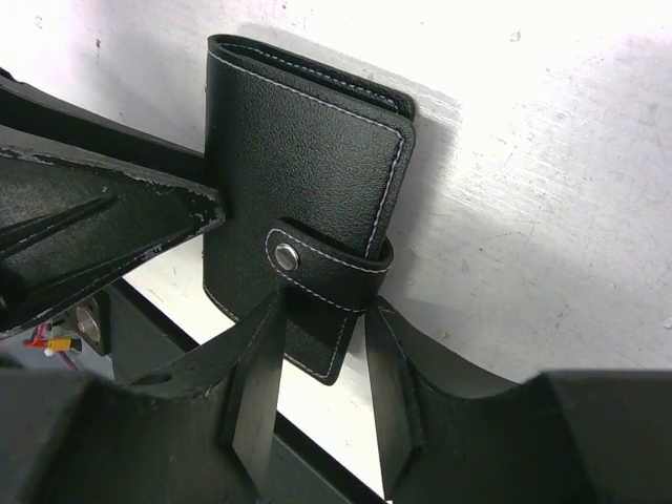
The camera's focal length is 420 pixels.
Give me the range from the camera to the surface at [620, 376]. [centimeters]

approximately 3.4 centimeters

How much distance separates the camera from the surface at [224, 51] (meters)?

approximately 0.121 meters

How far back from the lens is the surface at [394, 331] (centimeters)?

approximately 10.4 centimeters

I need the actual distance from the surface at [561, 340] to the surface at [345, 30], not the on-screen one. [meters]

approximately 0.107 meters

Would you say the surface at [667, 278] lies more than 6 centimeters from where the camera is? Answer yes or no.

yes

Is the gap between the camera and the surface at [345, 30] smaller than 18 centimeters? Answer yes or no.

yes

